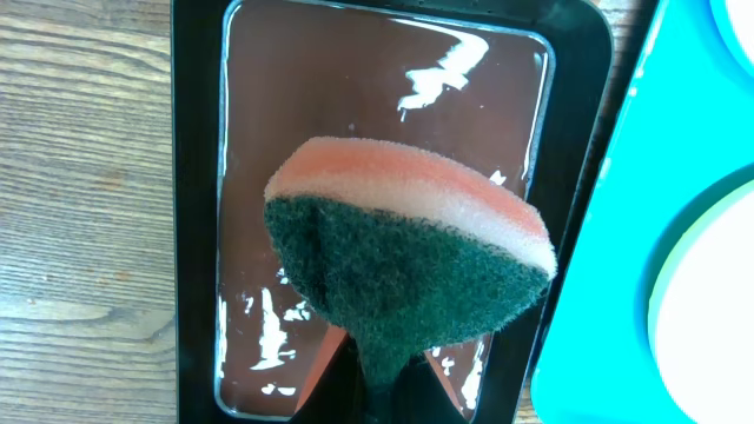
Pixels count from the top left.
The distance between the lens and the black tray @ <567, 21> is 17.7 centimetres.
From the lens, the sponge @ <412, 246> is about 6.0 centimetres away.
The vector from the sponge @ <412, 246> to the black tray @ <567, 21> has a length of 17.1 centimetres.
